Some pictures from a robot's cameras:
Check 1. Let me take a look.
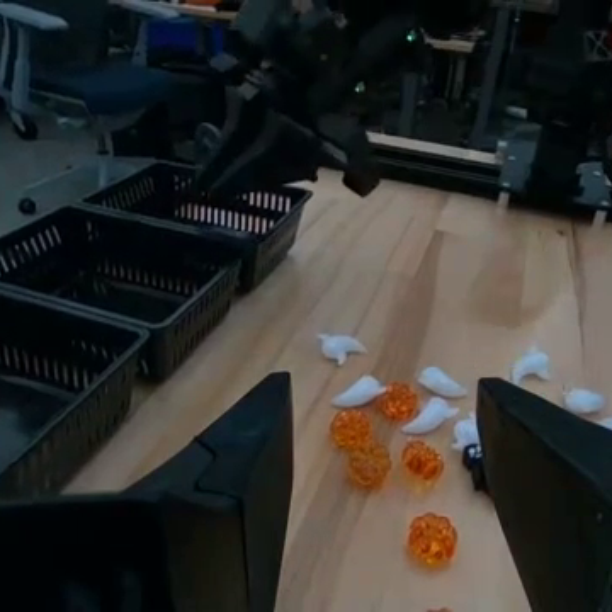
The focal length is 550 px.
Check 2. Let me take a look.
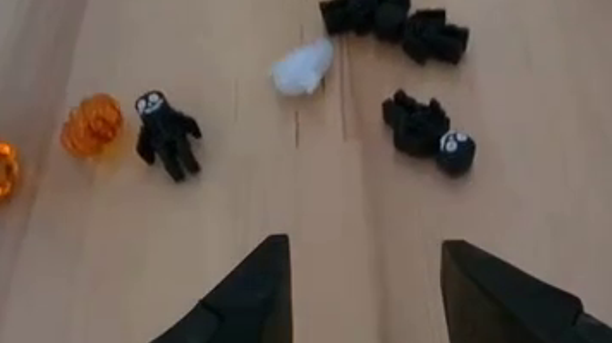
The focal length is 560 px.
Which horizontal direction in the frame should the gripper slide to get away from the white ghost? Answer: Right
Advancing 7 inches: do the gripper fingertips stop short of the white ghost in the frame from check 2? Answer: No
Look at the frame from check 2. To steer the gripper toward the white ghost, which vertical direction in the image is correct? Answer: Up
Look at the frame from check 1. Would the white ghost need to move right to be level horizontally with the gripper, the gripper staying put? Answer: Yes
